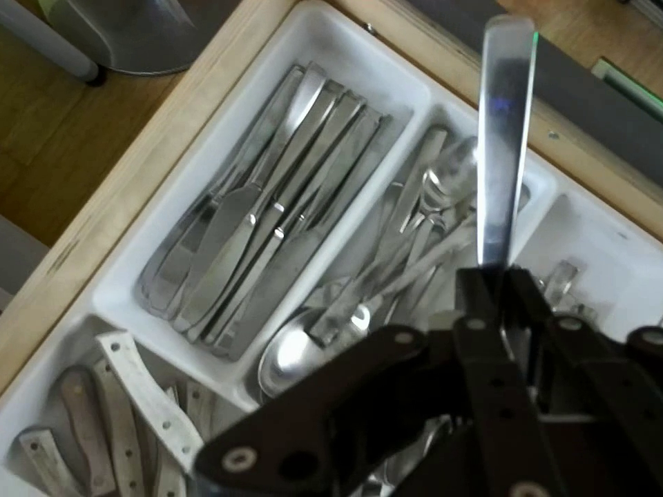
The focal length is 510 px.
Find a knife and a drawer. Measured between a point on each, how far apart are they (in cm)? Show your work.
Knife: at (77, 385), depth ≈ 38.5 cm
Drawer: at (602, 223), depth ≈ 40.4 cm
Offset across the image ≈ 42.4 cm
Depth offset = 40.4 - 38.5 = 1.9 cm
Total distance = √(offset across the image² + depth offset²) = √(42.4² + 1.9²) = 42.4 cm
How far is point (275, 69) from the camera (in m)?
0.39
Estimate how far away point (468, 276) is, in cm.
16.0
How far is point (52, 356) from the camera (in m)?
0.36
